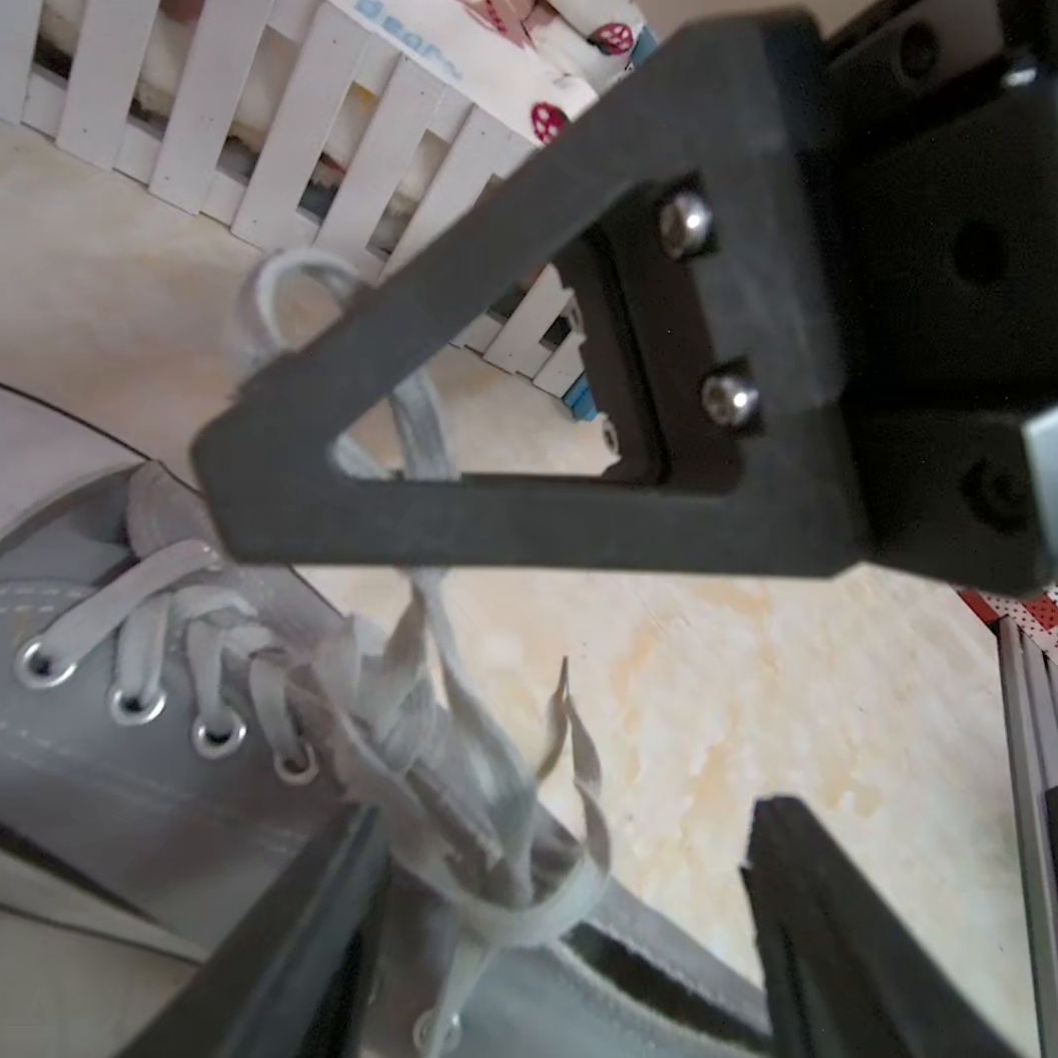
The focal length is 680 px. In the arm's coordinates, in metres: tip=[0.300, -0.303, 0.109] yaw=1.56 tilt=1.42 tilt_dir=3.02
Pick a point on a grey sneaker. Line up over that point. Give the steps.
Grey sneaker: at (74, 717)
Going straight down, the gripper lands at: (306, 1030)
Error right in the picture ≈ -0.066 m
Error up in the picture ≈ 0.024 m
Picture right, in the arm's axes = (cos(yaw), sin(yaw)) = (cos(1.56), sin(1.56)) = (0.011, 1.000)
Picture up, in the arm's axes = (-sin(yaw), cos(yaw)) = (-1.000, 0.011)
Move = error right * picture right + error up * picture up = -0.066 * (0.011, 1.000) + 0.024 * (-1.000, 0.011) = (-0.025, -0.066) m
Target = tip + move = (0.300, -0.303) + (-0.025, -0.066) = (0.275, -0.369) m
Distance to move = sqrt((-0.025)^2 + (-0.066)^2) = 0.071 m
Lined up already (within 0.02 m)? 0.071 >= 0.02, so no
